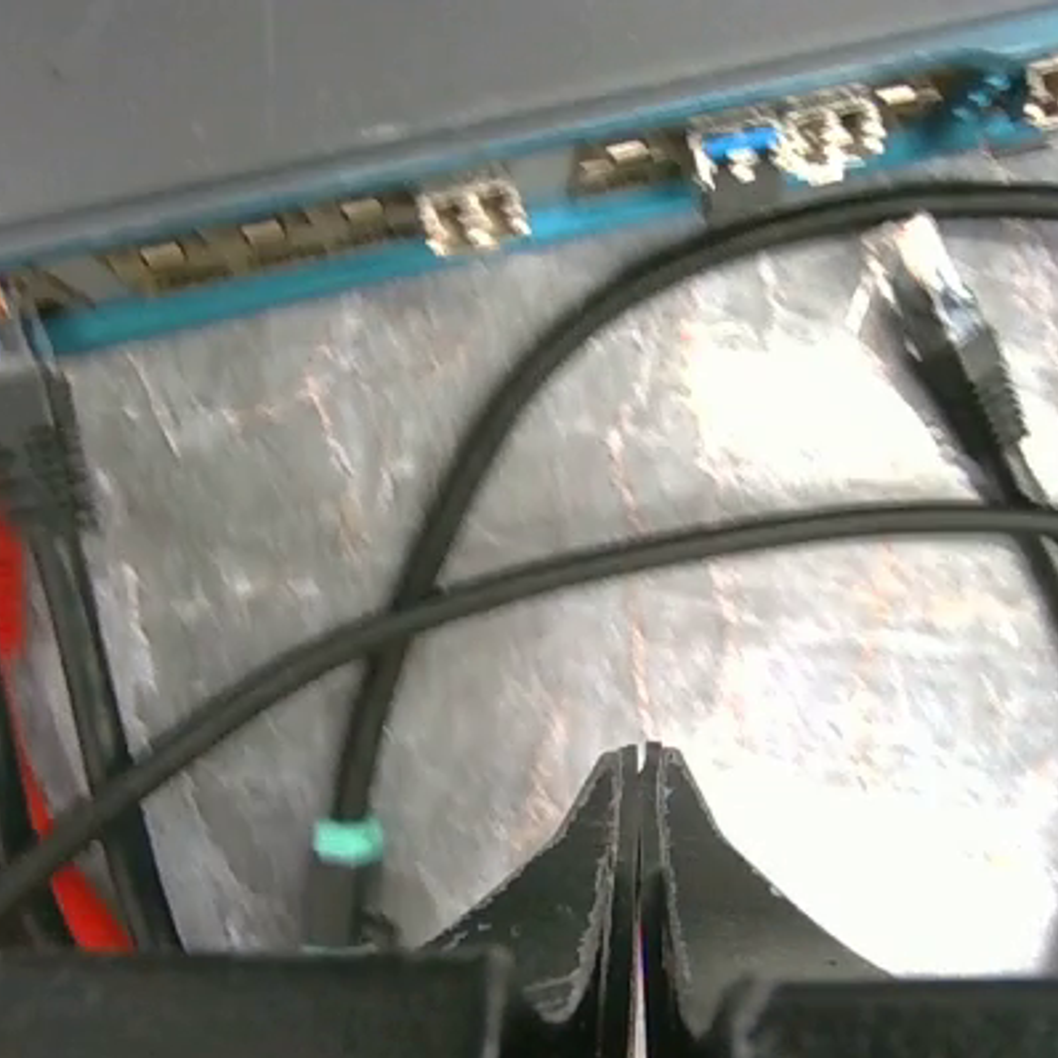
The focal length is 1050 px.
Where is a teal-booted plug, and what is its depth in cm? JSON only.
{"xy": [338, 844], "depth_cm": 17.5}
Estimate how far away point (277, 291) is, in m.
0.168
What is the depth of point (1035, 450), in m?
0.192
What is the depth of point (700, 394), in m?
0.182
